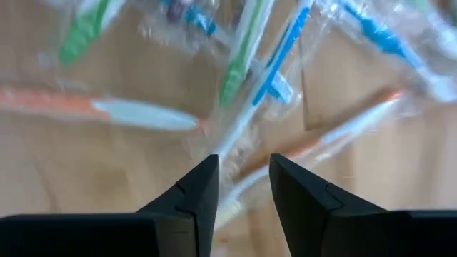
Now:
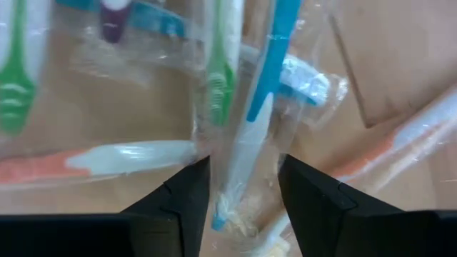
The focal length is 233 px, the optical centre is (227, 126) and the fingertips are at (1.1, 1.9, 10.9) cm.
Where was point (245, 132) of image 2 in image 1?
[247, 111]
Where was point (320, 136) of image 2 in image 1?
[278, 128]
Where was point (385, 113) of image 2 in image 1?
[317, 123]
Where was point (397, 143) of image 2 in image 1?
[322, 142]
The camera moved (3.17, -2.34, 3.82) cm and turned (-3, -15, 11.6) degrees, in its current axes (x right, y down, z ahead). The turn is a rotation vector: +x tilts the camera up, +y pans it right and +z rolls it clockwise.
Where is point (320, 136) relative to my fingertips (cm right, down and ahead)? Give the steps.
In image 1: (278, 128)
Lens distortion: small
Without the rotation = (278, 128) rotated by (3, 15, -11.6) degrees = (345, 97)
Disparity in y = 97 - 136 = -39 px
Pixels from centre = 97 - 126 = -29 px
Depth = (focal length × move down - pixels from centre × move ahead) / disparity = (233 × (-2.34) - (-29) × 3.82) / (-39) = (-545.22 - (-110.78)) / (-39) = -434.44 / (-39) = 11.1 cm
Right of the camera = (x - centre x) × depth / focal length = (320 - 227) × 11.1 / 233 = 4.4 cm
Down from the camera = (y - centre y) × depth / focal length = (136 - 126) × 11.1 / 233 = 0.5 cm
Offset = (right, down, depth) - fingertips = (4.4, 0.5, 11.1) - (1.1, 1.9, 10.9) = (3.3, -1.4, 0.2) cm
Would the fingertips close on that exact spot? maybe
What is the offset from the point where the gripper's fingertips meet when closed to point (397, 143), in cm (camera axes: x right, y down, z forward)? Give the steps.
In image 1: (322, 142)
Lens distortion: small
Without the rotation = (322, 142) rotated by (3, 15, -11.6) degrees = (404, 102)
Disparity in y = 102 - 143 = -41 px
Pixels from centre = 102 - 126 = -24 px
Depth = (focal length × move down - pixels from centre × move ahead) / disparity = (233 × (-2.34) - (-24) × 3.82) / (-41) = (-545.22 - (-91.68)) / (-41) = -453.54 / (-41) = 11.1 cm
Right of the camera = (x - centre x) × depth / focal length = (397 - 227) × 11.1 / 233 = 8.1 cm
Down from the camera = (y - centre y) × depth / focal length = (143 - 126) × 11.1 / 233 = 0.8 cm
Offset = (right, down, depth) - fingertips = (8.1, 0.8, 11.1) - (1.1, 1.9, 10.9) = (7.0, -1.1, 0.2) cm
Would the fingertips close on that exact spot? no
